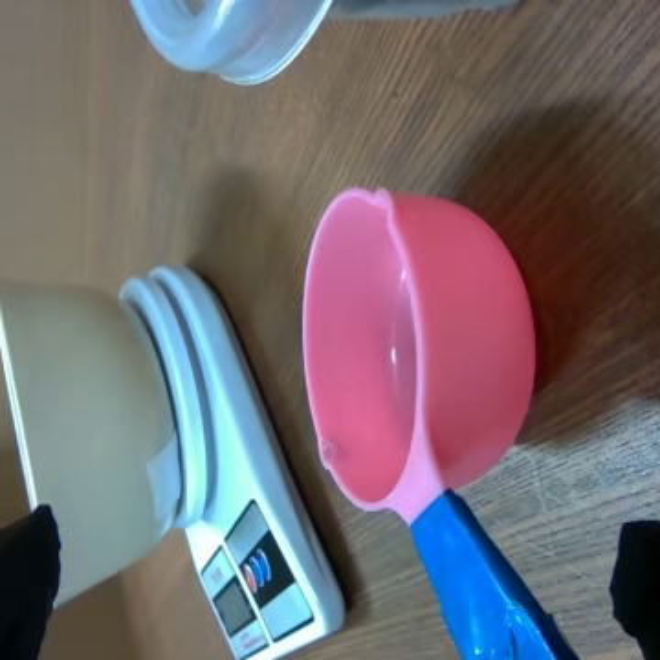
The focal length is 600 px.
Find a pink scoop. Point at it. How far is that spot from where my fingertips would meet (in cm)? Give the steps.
Where the fingertips would meet: at (344, 547), depth ≈ 9.5 cm
Pink scoop: at (391, 330), depth ≈ 16.9 cm
Ahead = object depth - fingertip depth = 16.9 - 9.5 = 7.4 cm
Right of the fingertips ≈ 1.3 cm
Down from the fingertips ≈ -3.4 cm
Distance = √(ahead² + right² + down²) = √(7.4² + 1.3² + (-3.4)²) = 8.2 cm
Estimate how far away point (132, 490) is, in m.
0.262
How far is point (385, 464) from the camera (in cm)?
15.6
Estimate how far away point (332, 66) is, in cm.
19.4
